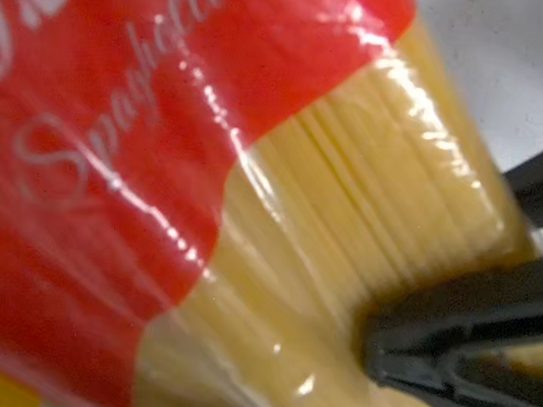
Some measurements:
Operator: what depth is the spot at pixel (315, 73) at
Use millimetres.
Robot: 65 mm
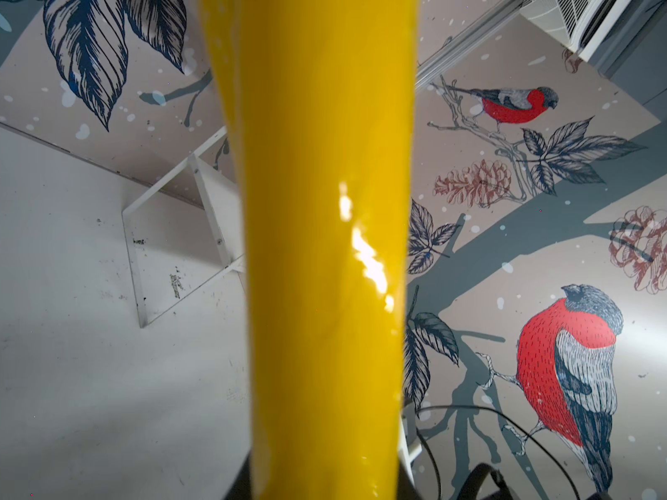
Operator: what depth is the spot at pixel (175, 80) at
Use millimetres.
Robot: 471 mm
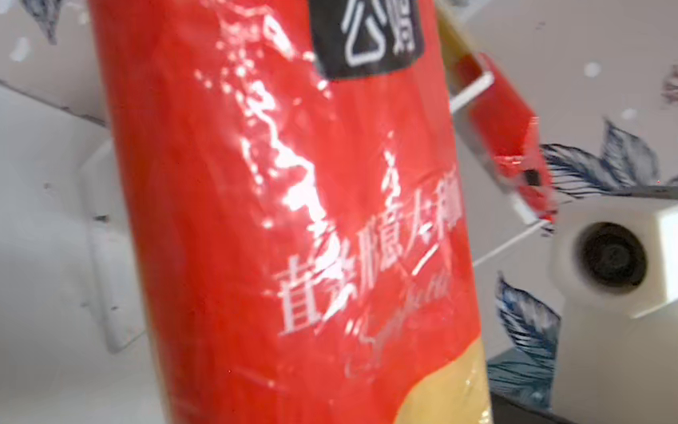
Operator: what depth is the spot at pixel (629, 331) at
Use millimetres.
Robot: 190 mm
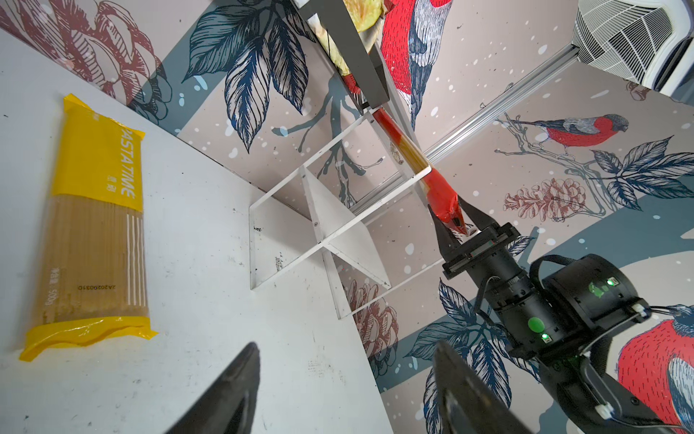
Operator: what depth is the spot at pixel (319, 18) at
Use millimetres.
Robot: 333 mm
